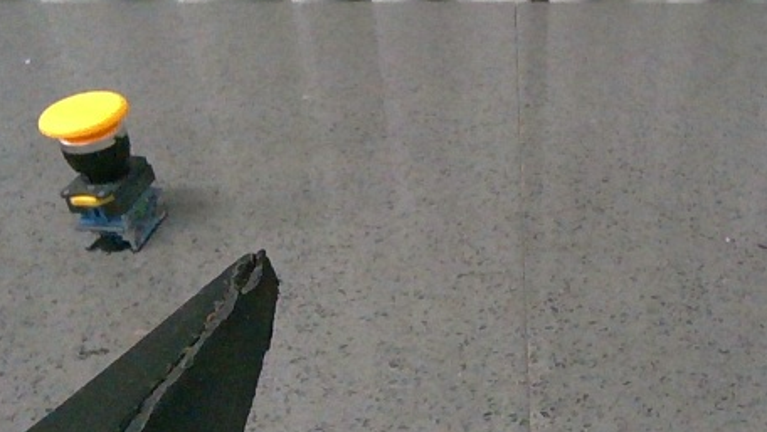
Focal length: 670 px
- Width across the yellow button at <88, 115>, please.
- 0.04 meters
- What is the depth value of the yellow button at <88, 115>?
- 0.32 meters
